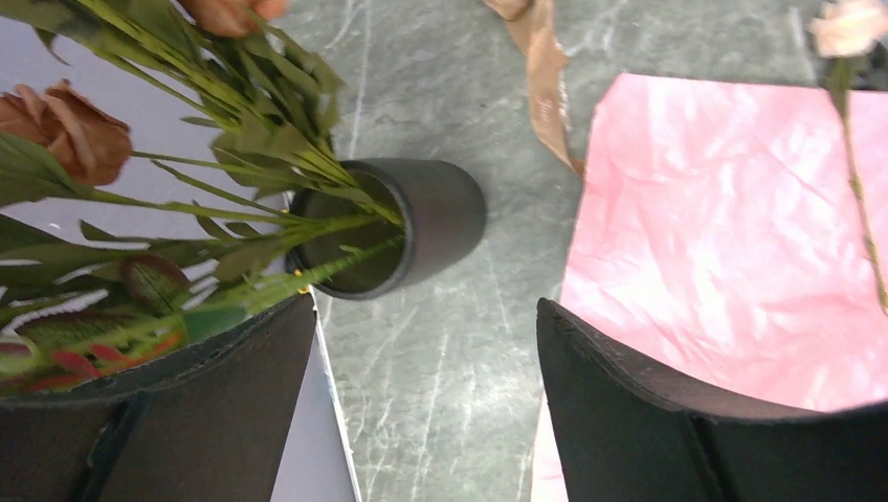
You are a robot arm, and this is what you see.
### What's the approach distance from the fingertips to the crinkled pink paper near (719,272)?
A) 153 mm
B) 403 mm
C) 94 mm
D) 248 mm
A)

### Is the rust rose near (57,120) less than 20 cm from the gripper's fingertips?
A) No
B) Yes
B)

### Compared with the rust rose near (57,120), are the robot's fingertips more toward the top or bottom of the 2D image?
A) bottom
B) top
A)

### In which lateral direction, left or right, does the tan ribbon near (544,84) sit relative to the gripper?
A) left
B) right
B)

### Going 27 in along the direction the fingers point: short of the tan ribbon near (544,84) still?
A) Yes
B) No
B)

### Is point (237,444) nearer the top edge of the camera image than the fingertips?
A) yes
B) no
B)

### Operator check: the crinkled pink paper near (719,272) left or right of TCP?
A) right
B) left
A)

